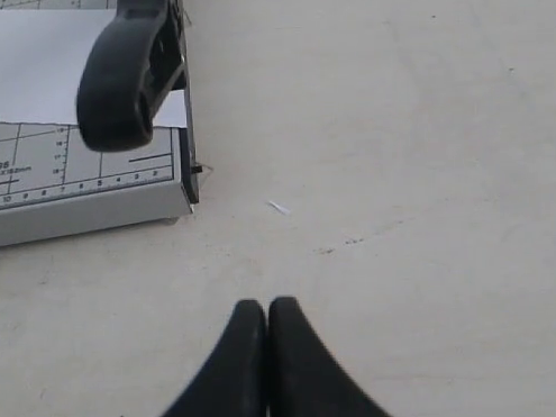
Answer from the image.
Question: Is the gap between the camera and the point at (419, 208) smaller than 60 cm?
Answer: yes

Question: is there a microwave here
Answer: no

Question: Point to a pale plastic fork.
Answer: I don't see a pale plastic fork.

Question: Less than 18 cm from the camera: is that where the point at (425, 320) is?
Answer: no

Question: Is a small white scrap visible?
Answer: yes

